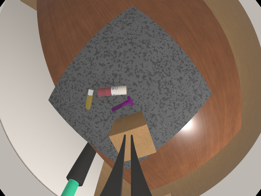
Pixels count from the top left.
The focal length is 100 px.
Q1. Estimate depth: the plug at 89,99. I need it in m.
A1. 0.237 metres

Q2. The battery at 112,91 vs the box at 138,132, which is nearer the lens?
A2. the box

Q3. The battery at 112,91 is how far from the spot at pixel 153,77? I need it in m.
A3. 0.106 metres

